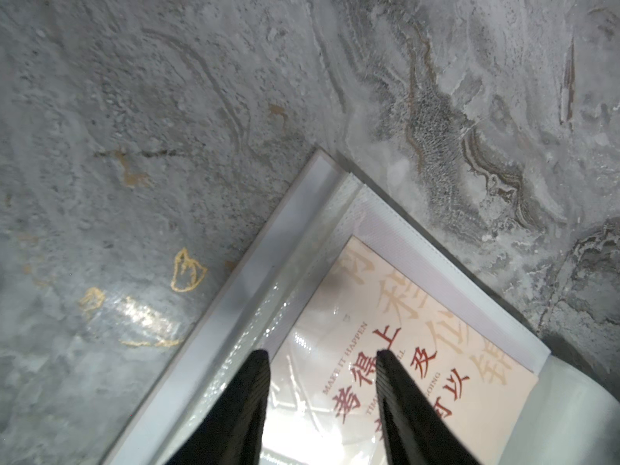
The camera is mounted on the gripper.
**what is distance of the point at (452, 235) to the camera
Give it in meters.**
Maybe 0.144m.

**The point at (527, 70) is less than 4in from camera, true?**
Nope.

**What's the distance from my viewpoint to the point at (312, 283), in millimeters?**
I'd estimate 116mm.

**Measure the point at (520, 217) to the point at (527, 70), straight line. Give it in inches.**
It's about 3.3in.

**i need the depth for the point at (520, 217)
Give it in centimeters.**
It's 15.6cm away.

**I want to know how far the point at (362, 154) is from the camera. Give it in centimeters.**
Somewhere near 12.5cm.

